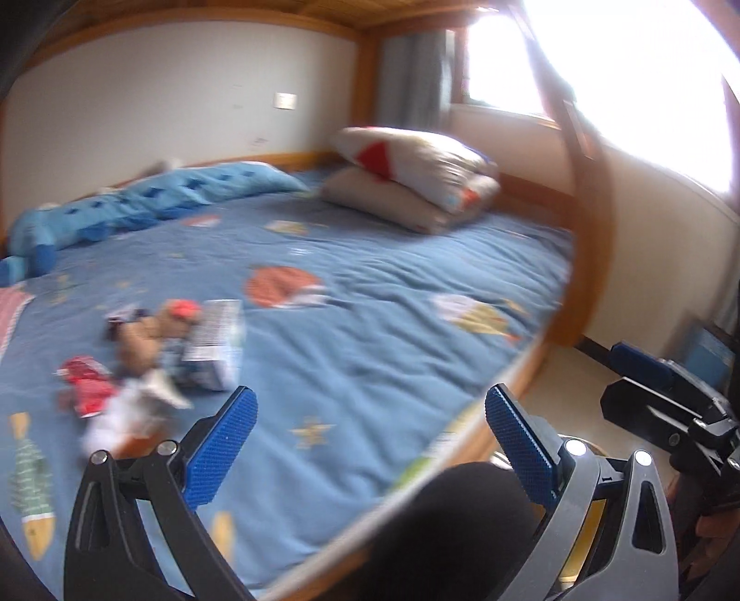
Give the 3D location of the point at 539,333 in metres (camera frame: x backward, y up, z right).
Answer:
(-0.485, -0.047, 0.328)

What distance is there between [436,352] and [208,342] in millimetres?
288

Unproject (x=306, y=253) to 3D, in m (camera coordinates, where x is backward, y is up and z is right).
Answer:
(-0.624, 0.125, -0.147)

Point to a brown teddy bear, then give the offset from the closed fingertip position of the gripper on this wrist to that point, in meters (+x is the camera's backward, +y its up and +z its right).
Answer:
(146, 339), offset (-0.122, -0.001, -0.260)

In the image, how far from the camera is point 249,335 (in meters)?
0.36

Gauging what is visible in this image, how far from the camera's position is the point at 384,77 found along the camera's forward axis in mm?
1205

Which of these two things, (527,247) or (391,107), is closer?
(527,247)

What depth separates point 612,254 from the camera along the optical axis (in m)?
0.45

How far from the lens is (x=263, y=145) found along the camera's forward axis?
118.9 centimetres

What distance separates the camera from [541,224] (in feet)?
2.99

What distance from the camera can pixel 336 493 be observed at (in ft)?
0.71

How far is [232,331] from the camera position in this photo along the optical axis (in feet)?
1.03

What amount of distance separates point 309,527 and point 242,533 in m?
0.06

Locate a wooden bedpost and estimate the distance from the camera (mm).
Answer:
(591,218), 458 mm

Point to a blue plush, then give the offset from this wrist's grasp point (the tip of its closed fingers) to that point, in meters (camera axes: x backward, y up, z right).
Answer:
(139, 209), offset (-0.617, 0.408, -0.868)

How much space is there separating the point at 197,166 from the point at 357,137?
758 millimetres

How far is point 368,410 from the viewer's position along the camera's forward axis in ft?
0.97

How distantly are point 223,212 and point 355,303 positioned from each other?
785 mm

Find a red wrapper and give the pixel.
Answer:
[85, 385]

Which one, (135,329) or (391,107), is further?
(391,107)

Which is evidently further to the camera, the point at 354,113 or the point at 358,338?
the point at 354,113
